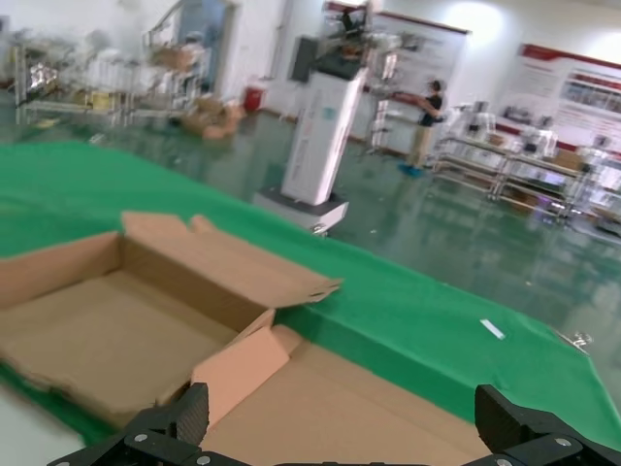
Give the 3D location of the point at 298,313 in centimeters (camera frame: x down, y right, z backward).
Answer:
(10.3, -1.9, -50.3)

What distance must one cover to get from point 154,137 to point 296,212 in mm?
2720

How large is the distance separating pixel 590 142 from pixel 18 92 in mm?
7176

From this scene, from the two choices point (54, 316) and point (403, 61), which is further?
point (403, 61)

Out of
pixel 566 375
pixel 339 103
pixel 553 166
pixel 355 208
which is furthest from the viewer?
pixel 553 166

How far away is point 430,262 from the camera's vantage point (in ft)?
10.064

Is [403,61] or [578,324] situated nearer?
[578,324]

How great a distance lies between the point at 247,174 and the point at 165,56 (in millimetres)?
2112

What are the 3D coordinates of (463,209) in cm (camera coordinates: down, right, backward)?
(-33.1, 190.3, -479.0)

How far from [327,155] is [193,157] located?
2051 mm

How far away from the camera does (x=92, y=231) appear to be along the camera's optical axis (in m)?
0.584

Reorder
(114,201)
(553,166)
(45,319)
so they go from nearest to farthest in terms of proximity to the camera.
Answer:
1. (45,319)
2. (114,201)
3. (553,166)

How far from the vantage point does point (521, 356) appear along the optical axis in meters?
0.568

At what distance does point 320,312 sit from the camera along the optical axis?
522 mm

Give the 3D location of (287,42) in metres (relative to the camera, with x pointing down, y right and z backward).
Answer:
(-3.195, -0.412, -6.255)

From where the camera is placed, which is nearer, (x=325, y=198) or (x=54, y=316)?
(x=54, y=316)

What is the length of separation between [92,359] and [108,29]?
17.445 feet

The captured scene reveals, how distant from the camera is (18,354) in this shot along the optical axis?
34.5cm

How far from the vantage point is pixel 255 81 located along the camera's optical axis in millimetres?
6307

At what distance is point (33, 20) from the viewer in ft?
12.646

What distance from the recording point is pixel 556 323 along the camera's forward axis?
8.729ft

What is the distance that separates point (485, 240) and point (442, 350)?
376.2 centimetres

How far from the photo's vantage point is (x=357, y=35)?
2.370 metres
